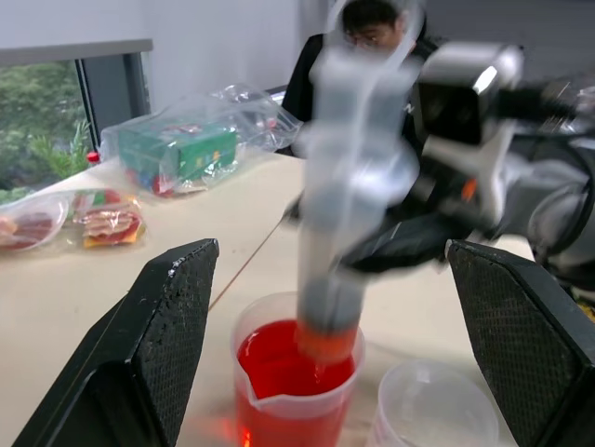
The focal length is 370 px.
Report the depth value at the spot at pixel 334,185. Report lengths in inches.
Roughly 5.5 inches.
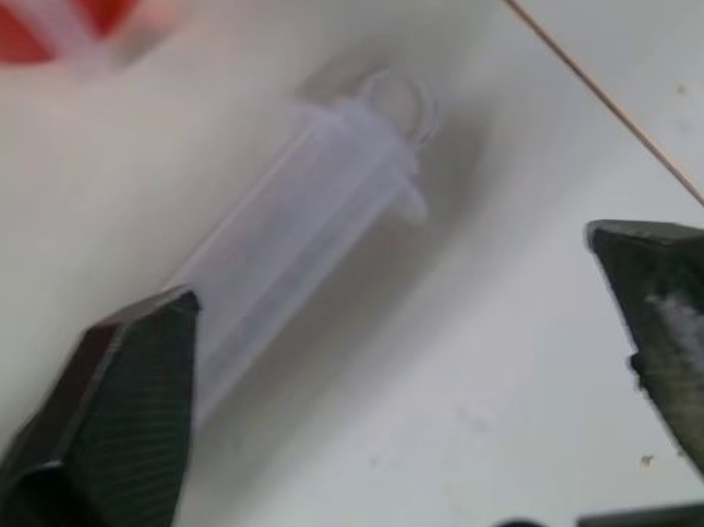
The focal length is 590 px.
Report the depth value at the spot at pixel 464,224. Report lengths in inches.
Roughly 7.3 inches.
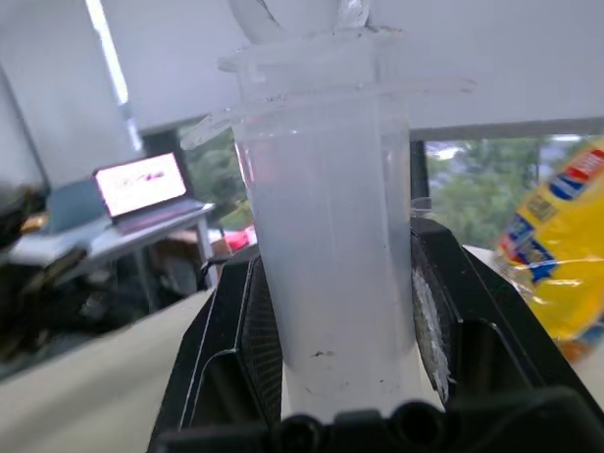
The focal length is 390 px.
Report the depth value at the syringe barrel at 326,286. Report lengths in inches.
Roughly 3.0 inches.
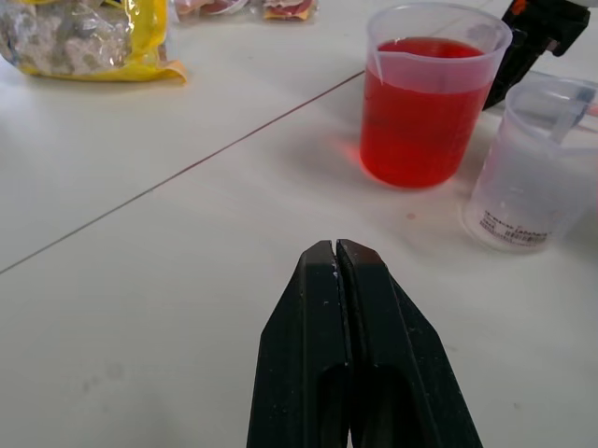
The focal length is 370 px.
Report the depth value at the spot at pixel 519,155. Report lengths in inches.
Roughly 8.2 inches.
